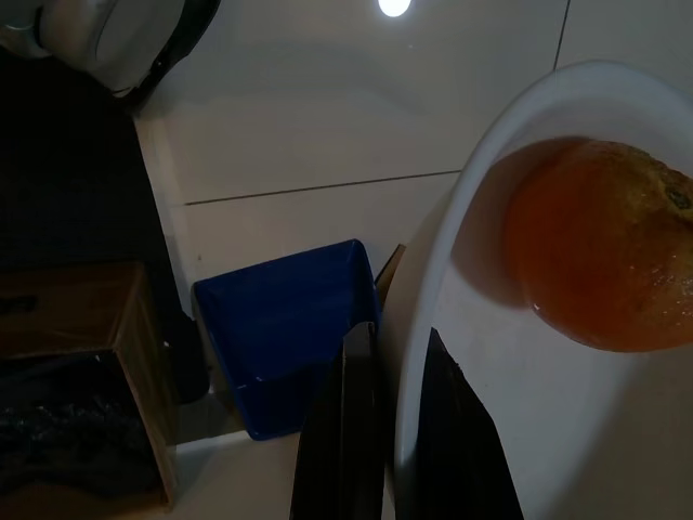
Which is farther out, the surface at (638, 238) or the blue box @ (280, 324)? The blue box @ (280, 324)
Which is farther out, the surface at (586, 150) or the white bowl @ (461, 211)? The surface at (586, 150)
Which is farther out, the orange @ (601, 261) or the surface at (133, 390)? The surface at (133, 390)
